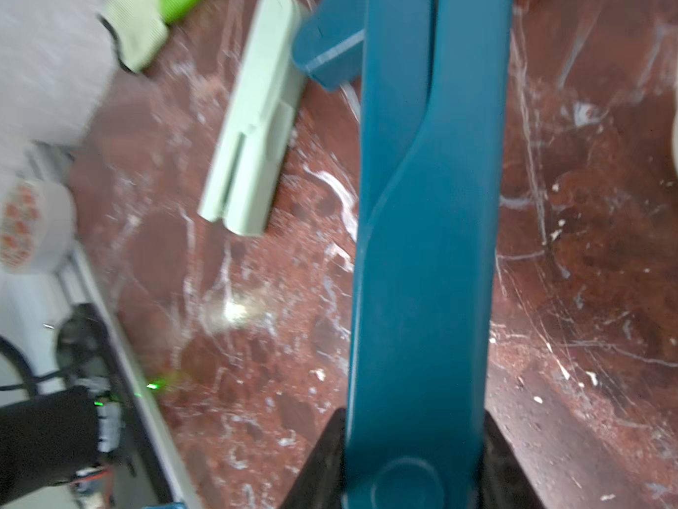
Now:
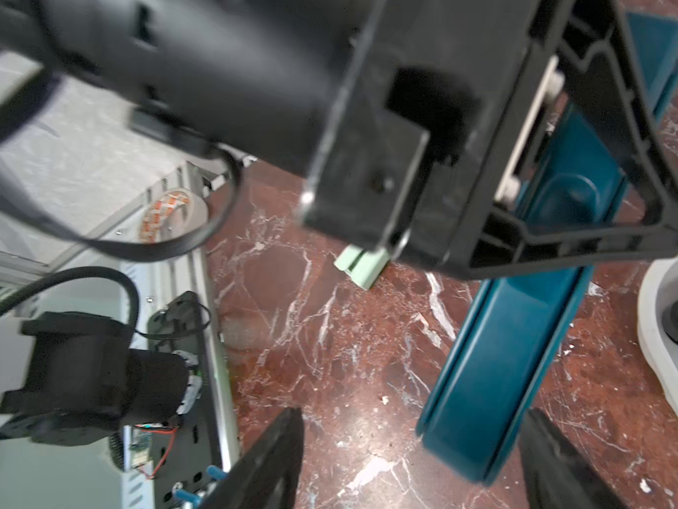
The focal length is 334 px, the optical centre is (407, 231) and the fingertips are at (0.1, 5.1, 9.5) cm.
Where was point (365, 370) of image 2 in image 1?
[288, 342]
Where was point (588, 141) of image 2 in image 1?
out of view
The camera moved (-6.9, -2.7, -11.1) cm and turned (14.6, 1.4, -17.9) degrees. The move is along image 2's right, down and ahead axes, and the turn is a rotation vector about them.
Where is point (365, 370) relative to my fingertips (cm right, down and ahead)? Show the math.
Same point in image 1: (288, 342)
Lens distortion: small
Without the rotation = (288, 342) rotated by (-14.6, -1.4, 17.9) degrees = (218, 396)
Disparity in x = 218 − 365 = -147 px
Pixels from centre = 218 − 407 = -189 px
Depth = (focal length × move right − pixels from centre × move ahead) ÷ disparity = (334 × (-6.9) − (-189) × (-11.1)) ÷ (-147) = (-2304.6 − 2097.9) ÷ (-147) = -4402.5 ÷ (-147) = 29.9 cm
Right of the camera ≈ -3.7 cm
Down from the camera ≈ 11.5 cm
From the fingertips = (right, down, depth) − fingertips = (-3.7, 11.5, 29.9) − (0.1, 5.1, 9.5) = (-3.8, 6.4, 20.4) cm
Between the fingers? no
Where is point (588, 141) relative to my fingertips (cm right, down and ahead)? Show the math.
Same point in image 1: out of view, so can't triangulate
Depth ≈ 9.8 cm
Right of the camera ≈ 5.3 cm
Down from the camera ≈ -2.5 cm
From the fingertips = (right, down, depth) − fingertips = (5.3, -2.5, 9.8) − (0.1, 5.1, 9.5) = (5.2, -7.6, 0.3) cm
Between the fingers? no
